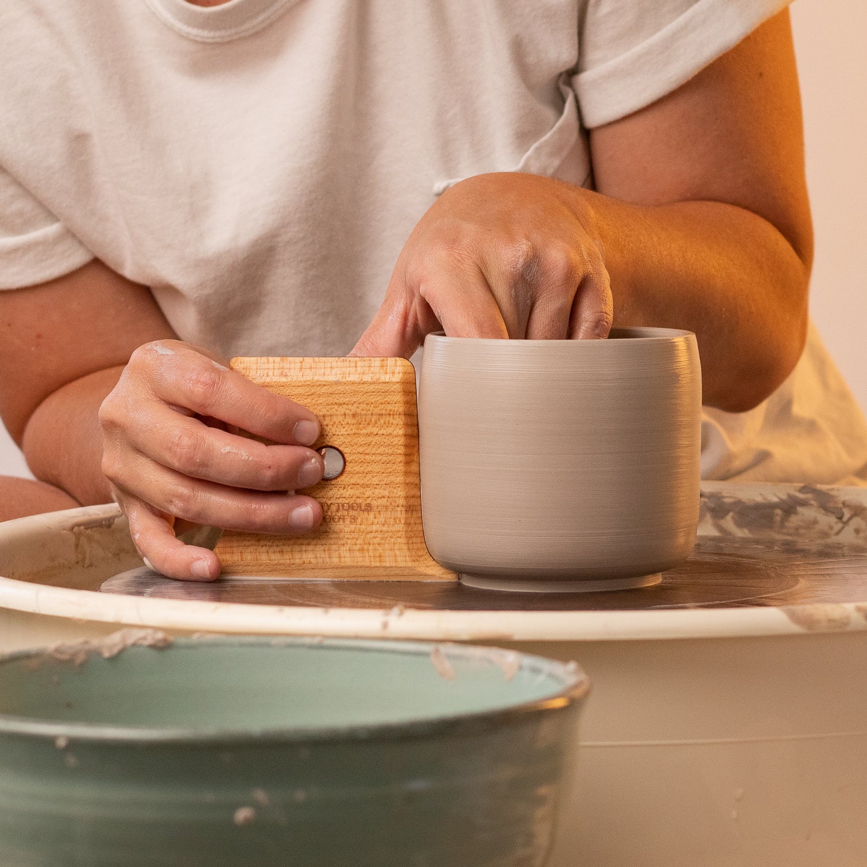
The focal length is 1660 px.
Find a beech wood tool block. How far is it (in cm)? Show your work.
Location: (363, 483)
Opposite edges: (346, 577), (351, 358)
Size in the image = √((351 − 346)² + (577 − 358)²) = 219 px
Actual size ≈ 8.7 cm
Depth = focal length × actual size ÷ size in the image = 1660 × 8.7 ÷ 219 = 65.9 cm
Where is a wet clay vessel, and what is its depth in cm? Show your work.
Location: (562, 458)
Opposite edges: (421, 473), (700, 445)
Size in the image = √((700 − 421)² + (473 − 445)²) = 280 px
Actual size ≈ 10.0 cm
Depth = focal length × actual size ÷ size in the image = 1660 × 10.0 ÷ 280 = 59.3 cm
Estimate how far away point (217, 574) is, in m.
0.657
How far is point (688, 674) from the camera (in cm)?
51.4
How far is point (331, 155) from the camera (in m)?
0.962
